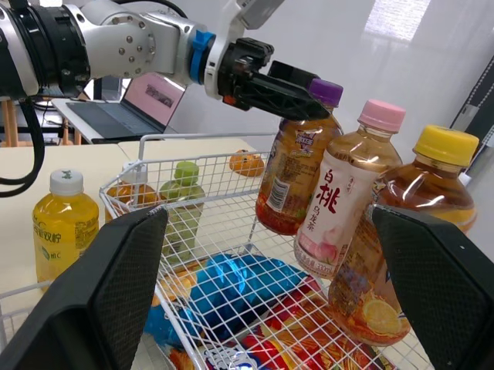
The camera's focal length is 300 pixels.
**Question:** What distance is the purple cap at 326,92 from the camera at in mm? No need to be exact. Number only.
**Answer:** 258

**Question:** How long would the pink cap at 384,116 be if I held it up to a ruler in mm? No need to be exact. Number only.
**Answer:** 29

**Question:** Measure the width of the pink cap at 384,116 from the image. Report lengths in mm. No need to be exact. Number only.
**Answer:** 21

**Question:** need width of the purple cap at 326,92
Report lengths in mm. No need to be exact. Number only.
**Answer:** 17

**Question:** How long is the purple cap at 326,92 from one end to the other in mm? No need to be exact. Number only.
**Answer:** 29

